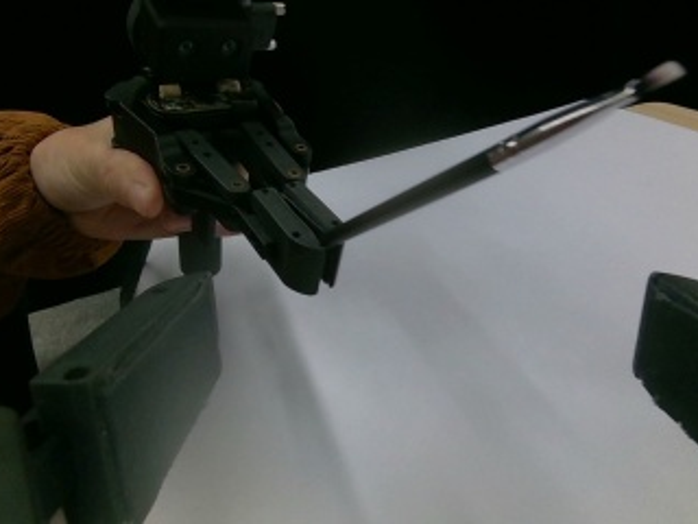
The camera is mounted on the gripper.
the spot at pixel x=155, y=208 z distance from camera: 199 mm
estimated depth of the spot at pixel x=286, y=389: 251 mm
distance between the spot at pixel x=25, y=485 and the spot at pixel x=51, y=195: 238 mm
